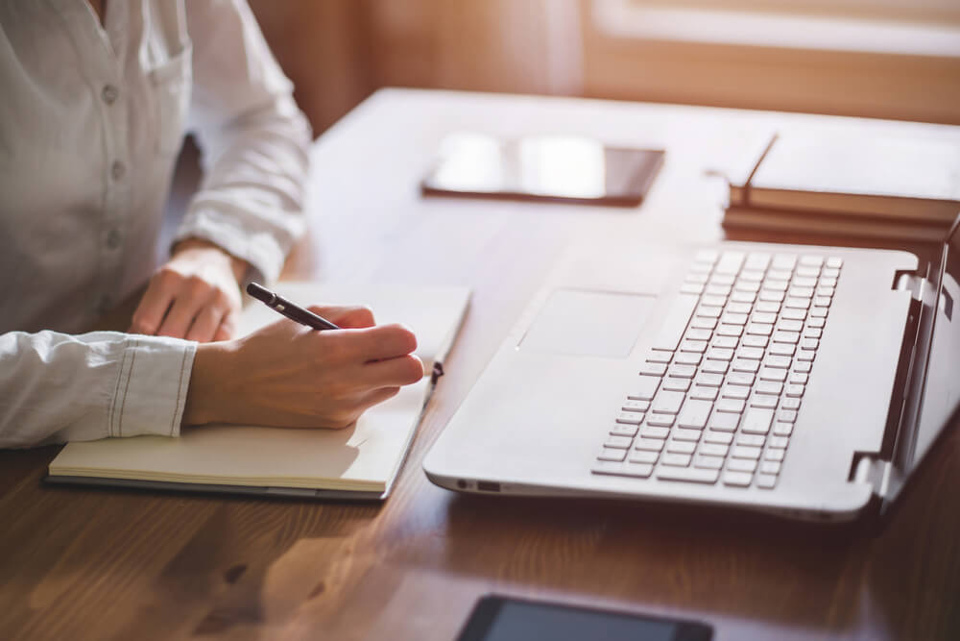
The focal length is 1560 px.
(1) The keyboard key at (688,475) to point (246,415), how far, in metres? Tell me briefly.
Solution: About 0.275m apart.
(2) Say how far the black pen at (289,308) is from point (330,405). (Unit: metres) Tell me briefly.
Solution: Roughly 0.070m in a straight line.
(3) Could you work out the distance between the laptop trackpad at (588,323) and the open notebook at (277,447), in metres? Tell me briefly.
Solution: Somewhere around 0.227m.
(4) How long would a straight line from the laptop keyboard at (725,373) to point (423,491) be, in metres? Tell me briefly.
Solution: About 0.192m, straight-line.
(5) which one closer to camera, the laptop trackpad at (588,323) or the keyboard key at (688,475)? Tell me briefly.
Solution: The keyboard key.
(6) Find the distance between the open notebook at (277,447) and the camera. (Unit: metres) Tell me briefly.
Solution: 0.916m.
